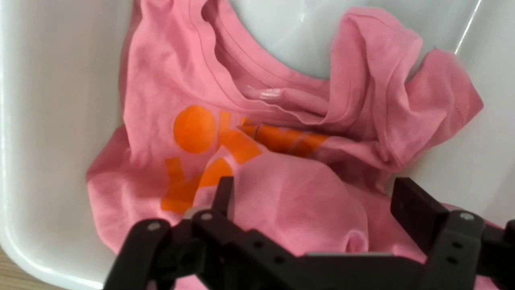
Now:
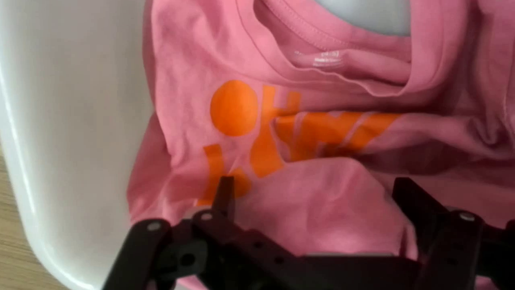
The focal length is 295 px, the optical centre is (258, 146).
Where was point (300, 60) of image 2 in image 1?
[250, 93]
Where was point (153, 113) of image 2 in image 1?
[120, 127]
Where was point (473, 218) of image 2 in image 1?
on the gripper
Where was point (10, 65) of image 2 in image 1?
[17, 75]
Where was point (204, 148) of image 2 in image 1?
[166, 161]
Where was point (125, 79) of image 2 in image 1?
[100, 94]
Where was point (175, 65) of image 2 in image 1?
[146, 87]
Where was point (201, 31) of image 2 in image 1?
[172, 65]
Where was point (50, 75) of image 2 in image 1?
[44, 85]
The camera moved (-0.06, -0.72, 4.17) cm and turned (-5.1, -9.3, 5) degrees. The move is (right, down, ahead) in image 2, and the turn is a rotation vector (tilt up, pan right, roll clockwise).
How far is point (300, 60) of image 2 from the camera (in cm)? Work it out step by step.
In image 1: (250, 93)
Lens distortion: small
With the camera's turn undone = (250, 93) rotated by (5.1, 9.3, -5) degrees = (293, 64)
Shift in x = 293 − 300 = -7 px, too small to triangulate
Depth ≈ 15.9 cm
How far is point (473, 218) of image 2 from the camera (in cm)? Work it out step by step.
In image 1: it moves with the camera, so can't triangulate
Depth ≈ 11.3 cm
